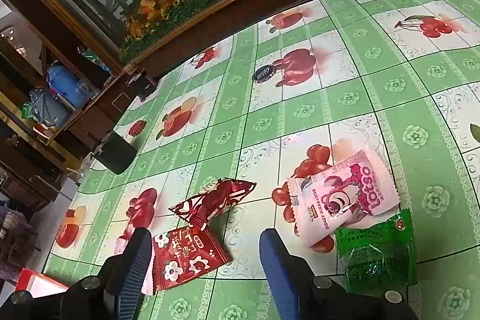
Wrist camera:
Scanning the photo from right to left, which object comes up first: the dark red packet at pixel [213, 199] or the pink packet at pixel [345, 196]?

the pink packet

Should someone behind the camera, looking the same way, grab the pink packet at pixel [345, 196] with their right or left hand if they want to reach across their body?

left

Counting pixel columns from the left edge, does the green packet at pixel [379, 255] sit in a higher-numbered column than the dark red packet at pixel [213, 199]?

yes

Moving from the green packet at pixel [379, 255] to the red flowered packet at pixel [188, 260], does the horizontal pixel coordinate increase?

no

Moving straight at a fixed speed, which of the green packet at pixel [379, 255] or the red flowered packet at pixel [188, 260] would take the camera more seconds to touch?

the red flowered packet

